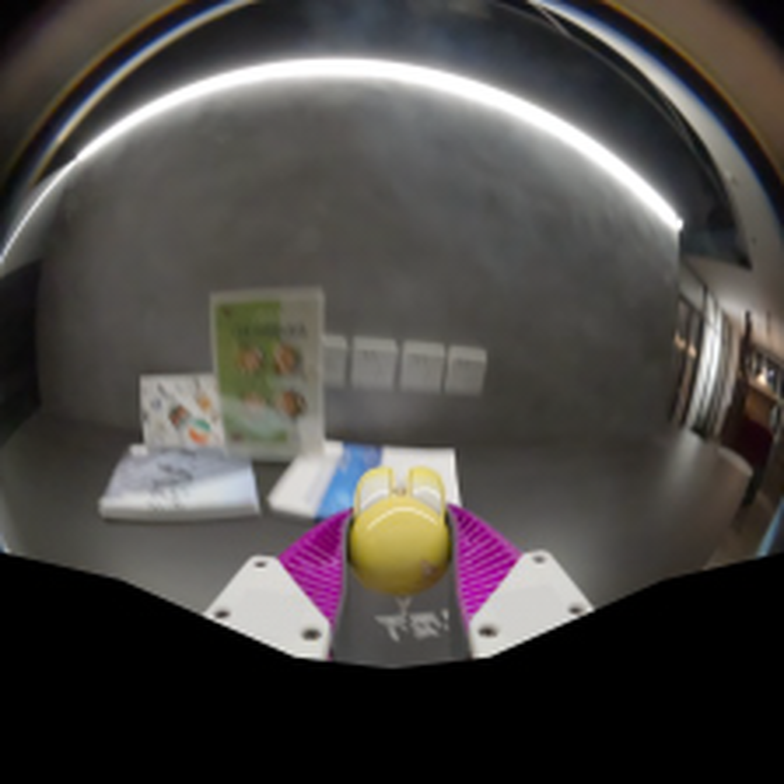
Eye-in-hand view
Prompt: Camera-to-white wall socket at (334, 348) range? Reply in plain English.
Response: Roughly 59.9 centimeters.

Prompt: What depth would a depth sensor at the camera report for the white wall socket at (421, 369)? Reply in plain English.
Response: Depth: 64.4 centimeters.

